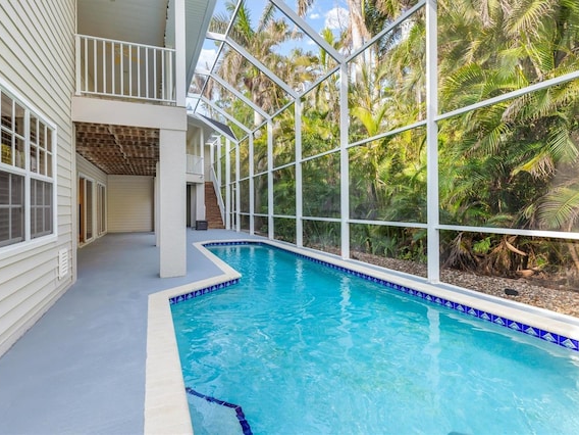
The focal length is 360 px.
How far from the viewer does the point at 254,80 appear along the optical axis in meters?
17.1

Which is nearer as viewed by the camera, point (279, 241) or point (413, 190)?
point (413, 190)

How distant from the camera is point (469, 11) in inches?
209

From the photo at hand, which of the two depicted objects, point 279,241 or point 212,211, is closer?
point 279,241

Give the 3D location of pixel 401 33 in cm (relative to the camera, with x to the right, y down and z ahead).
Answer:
(206, -341, 672)

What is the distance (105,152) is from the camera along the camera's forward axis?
9.21 metres

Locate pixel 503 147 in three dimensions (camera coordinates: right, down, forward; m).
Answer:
(2.80, -0.92, 4.80)

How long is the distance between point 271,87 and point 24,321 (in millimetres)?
14303

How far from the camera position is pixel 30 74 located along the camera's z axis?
3.68 metres

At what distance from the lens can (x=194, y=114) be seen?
55.1ft

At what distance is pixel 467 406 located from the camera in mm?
2870

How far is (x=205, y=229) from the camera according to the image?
17889 millimetres

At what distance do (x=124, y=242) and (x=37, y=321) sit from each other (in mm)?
8474

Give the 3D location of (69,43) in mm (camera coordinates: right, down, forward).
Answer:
(-3498, -2766, 5594)

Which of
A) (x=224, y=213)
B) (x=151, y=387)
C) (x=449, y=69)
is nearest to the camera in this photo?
(x=151, y=387)

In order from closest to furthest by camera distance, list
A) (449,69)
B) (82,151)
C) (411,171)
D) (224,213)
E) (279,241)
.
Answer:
(449,69)
(411,171)
(82,151)
(279,241)
(224,213)

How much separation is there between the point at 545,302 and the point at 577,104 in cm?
231

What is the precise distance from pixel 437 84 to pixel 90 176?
10704mm

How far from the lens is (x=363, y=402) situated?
291 cm

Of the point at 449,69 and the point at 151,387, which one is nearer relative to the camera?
the point at 151,387

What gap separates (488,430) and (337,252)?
6433mm

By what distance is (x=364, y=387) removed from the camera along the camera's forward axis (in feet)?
10.3

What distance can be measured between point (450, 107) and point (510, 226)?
2026 millimetres
